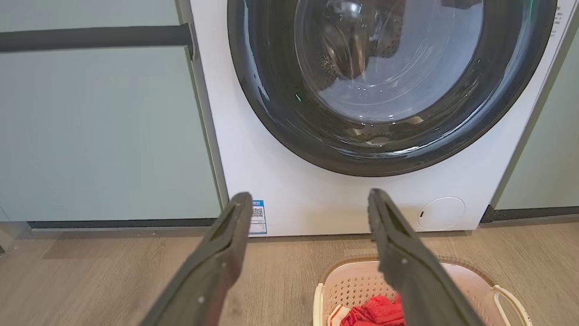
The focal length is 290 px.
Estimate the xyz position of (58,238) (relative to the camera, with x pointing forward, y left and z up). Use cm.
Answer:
(79.8, 59.5, -19.6)

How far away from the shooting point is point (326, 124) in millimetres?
526

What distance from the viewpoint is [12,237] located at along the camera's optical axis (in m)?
0.785

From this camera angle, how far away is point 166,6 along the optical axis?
443mm

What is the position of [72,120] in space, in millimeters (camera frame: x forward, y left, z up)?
(561, 391, 77)

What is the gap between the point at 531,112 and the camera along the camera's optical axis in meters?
0.530

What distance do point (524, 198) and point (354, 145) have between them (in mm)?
486

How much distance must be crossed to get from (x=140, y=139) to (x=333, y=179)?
0.381 metres

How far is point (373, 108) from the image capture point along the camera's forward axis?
526mm

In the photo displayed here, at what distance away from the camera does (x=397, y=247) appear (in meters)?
0.074

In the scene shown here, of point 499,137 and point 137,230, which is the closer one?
point 499,137

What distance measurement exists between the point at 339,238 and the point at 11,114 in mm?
708

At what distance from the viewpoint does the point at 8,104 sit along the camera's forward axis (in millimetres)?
547

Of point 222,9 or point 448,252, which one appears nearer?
point 222,9

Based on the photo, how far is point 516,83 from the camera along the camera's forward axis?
44.3cm

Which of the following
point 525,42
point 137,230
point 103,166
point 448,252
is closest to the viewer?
point 525,42

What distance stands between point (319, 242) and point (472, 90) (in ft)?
1.558

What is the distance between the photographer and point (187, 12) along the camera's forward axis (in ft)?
1.464

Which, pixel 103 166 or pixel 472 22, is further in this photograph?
pixel 103 166

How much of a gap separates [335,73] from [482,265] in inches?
22.16

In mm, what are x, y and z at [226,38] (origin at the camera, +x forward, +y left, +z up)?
(460, 96, 191)

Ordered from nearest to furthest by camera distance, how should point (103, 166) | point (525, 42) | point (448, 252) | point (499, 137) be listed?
point (525, 42), point (499, 137), point (103, 166), point (448, 252)

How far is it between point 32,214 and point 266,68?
0.657 meters
